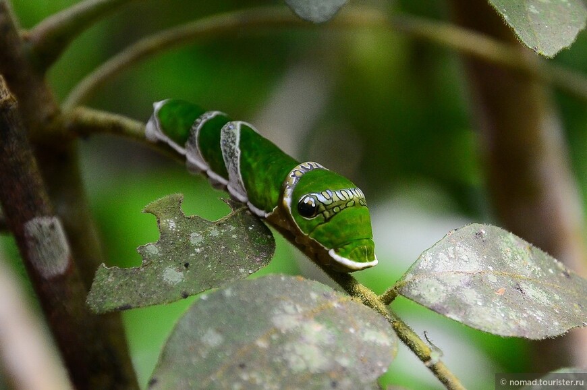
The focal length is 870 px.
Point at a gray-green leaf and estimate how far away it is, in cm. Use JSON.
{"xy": [185, 258], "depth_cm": 12.3}
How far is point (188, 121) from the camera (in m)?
0.181
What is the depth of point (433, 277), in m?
0.127
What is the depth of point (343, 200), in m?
0.148
